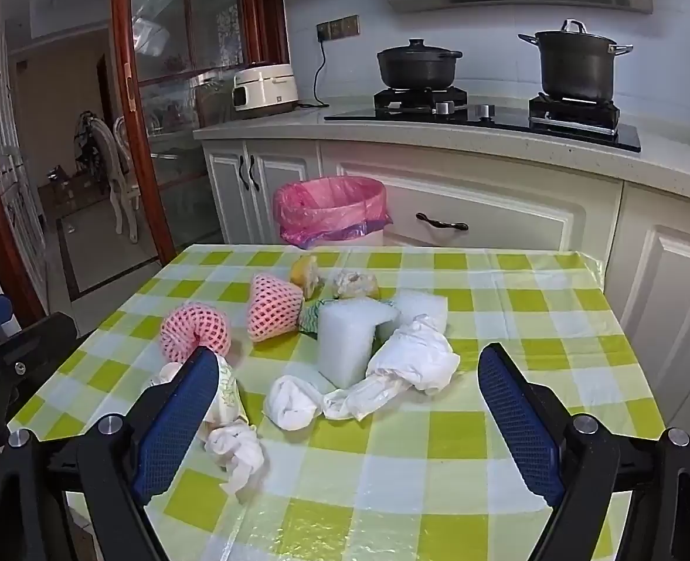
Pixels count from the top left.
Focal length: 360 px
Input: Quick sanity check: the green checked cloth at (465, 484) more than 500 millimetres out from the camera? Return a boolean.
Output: false
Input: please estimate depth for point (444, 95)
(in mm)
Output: 862 millimetres
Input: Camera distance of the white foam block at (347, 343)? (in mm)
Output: 358 millimetres
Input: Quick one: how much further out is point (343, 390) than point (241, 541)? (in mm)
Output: 117 millimetres
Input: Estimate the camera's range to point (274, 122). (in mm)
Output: 1098 millimetres
